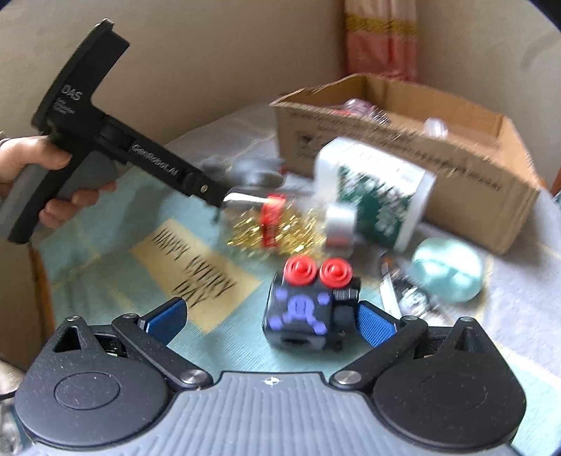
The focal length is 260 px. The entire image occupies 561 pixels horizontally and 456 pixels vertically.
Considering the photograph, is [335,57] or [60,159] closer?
[60,159]

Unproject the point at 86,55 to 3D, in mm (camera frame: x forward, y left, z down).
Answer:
(104, 122, -121)

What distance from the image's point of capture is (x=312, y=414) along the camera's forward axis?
0.148 feet

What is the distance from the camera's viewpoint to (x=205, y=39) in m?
0.371

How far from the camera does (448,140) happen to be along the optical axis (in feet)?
0.491

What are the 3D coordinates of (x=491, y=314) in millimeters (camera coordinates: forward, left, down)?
(140, -165, 56)

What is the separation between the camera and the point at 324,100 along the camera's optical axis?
293 millimetres

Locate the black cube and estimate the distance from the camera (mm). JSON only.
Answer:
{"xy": [301, 315], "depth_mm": 122}

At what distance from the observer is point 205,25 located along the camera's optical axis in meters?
0.352

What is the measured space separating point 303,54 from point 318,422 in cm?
77.4

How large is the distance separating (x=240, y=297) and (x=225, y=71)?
18.67 inches

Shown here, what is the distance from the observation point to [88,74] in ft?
0.369

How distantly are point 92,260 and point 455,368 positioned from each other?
27.8 cm

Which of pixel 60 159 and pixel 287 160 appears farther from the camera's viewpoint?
pixel 287 160

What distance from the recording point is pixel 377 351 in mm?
68

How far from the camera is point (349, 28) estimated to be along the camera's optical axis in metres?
0.594

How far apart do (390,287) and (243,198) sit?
119 mm

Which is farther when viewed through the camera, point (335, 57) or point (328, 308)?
point (335, 57)
